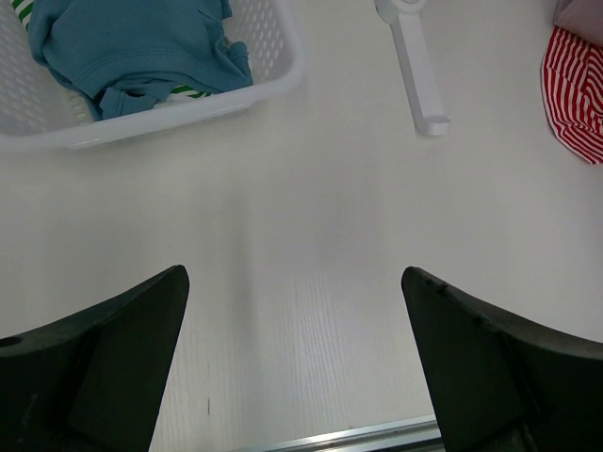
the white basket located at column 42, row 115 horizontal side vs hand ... Left.
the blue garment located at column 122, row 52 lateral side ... Left.
